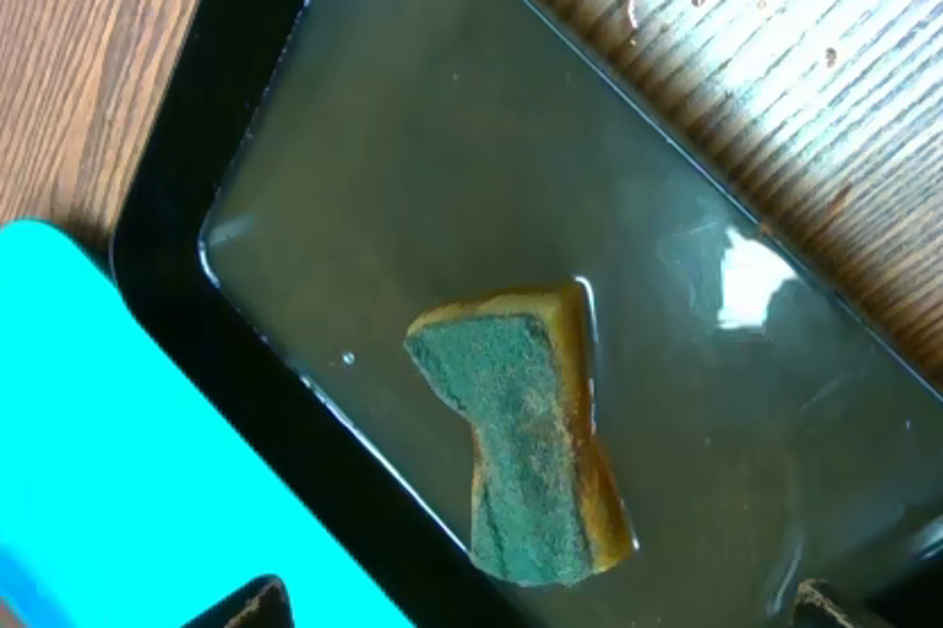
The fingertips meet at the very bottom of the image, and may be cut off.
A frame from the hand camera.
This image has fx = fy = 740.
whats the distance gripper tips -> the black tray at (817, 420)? 14.1cm
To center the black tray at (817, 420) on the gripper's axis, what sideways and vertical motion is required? right 7.9cm, down 3.5cm
